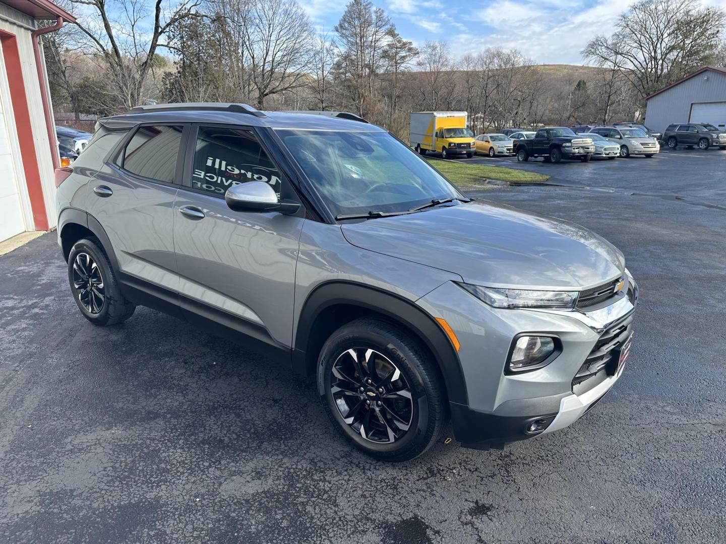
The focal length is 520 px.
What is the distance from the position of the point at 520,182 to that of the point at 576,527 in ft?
55.3

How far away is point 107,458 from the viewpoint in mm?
2893

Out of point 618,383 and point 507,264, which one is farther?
point 618,383

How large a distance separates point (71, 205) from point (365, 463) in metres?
3.43

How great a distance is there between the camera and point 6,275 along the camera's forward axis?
21.2 feet

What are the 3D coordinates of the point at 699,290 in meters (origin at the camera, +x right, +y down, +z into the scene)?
(3.87, 0.22, 5.94)

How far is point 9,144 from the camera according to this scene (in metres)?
8.56

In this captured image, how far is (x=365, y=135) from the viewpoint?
386cm

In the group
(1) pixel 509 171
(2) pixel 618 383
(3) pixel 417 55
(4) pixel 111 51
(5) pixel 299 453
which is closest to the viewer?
(5) pixel 299 453

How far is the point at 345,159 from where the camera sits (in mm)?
3432

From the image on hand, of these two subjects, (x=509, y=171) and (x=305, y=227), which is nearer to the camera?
(x=305, y=227)

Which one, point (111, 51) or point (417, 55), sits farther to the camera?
point (417, 55)

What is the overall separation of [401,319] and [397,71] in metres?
53.4

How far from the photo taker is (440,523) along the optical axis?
2455 millimetres

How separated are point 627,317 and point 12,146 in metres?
9.63

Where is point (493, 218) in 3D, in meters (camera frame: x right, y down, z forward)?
(0.82, -0.34, 3.23)

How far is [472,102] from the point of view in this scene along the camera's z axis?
66.9m

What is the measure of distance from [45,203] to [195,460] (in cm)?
814

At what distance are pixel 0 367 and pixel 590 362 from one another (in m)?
4.21

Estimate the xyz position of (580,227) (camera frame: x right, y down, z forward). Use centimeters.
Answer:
(145, -30, 345)

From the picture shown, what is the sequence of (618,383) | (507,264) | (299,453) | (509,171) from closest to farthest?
(507,264), (299,453), (618,383), (509,171)

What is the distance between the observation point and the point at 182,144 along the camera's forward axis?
3.71m

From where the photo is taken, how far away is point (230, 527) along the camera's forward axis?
7.88ft
